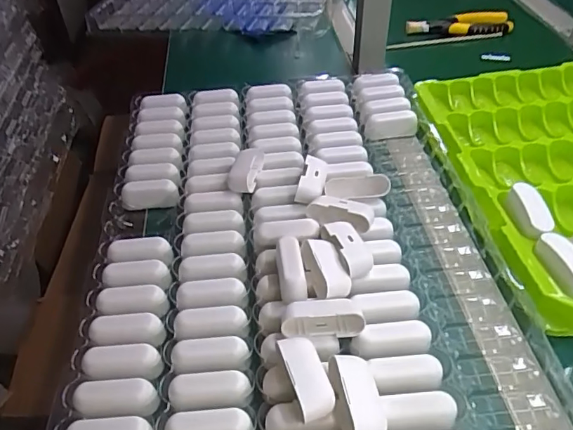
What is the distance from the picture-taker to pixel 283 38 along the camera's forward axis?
872mm

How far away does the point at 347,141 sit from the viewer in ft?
1.926

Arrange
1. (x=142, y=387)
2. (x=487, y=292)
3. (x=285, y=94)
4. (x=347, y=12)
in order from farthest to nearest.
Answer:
(x=347, y=12), (x=285, y=94), (x=487, y=292), (x=142, y=387)

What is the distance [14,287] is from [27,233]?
0.439ft

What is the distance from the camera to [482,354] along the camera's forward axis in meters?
0.408

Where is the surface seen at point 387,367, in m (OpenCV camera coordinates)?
(0.077, 0.117, 0.376)

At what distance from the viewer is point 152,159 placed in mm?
584

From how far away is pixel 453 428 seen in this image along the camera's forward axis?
34.3cm

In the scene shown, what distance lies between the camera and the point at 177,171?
1.853 ft

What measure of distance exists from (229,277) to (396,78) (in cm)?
39.0

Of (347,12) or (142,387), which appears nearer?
(142,387)

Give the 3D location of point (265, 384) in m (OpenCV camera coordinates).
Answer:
(-0.016, 0.131, 0.372)

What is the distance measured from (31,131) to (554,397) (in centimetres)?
104.9

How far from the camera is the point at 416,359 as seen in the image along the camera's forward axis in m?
0.382

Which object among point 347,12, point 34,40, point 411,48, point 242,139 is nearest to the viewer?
point 242,139

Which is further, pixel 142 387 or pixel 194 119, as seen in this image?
pixel 194 119

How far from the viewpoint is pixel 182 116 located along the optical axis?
659mm

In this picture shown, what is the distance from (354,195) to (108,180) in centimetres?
81.1

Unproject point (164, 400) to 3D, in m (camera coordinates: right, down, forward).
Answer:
(-0.094, 0.144, 0.367)

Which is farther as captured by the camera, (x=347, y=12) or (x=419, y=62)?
(x=347, y=12)

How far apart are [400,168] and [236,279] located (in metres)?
0.258

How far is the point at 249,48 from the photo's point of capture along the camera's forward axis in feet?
2.921

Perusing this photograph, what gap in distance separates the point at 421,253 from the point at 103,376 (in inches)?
12.32
